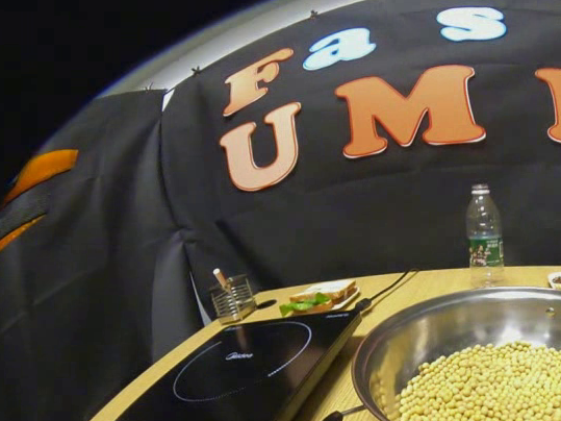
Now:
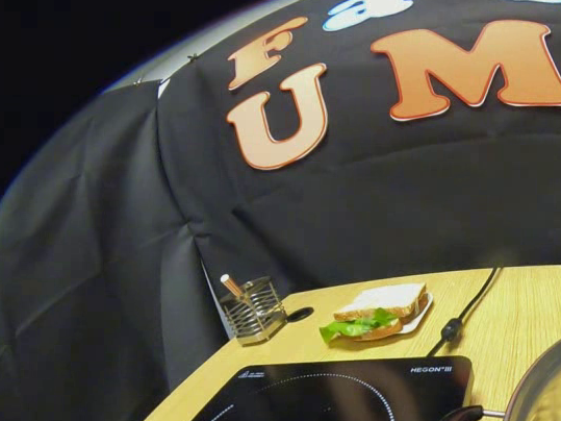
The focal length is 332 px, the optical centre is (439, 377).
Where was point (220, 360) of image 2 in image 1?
[199, 336]
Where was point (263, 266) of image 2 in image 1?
[239, 269]
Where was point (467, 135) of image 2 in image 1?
[398, 170]
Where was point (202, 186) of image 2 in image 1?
[194, 200]
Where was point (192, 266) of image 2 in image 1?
[180, 267]
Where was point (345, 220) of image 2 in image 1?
[303, 235]
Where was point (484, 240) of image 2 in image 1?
[405, 252]
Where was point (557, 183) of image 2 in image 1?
[464, 206]
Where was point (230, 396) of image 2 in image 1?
[218, 338]
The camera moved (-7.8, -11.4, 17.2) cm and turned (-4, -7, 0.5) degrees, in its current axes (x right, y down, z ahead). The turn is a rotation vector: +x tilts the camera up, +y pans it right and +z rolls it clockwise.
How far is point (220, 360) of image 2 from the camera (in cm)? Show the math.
In image 1: (199, 336)
Lens distortion: too large to triangulate
Depth ≈ 44.7 cm
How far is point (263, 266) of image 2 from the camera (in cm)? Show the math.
In image 1: (239, 269)
Lens distortion: too large to triangulate
Depth ≈ 72.0 cm
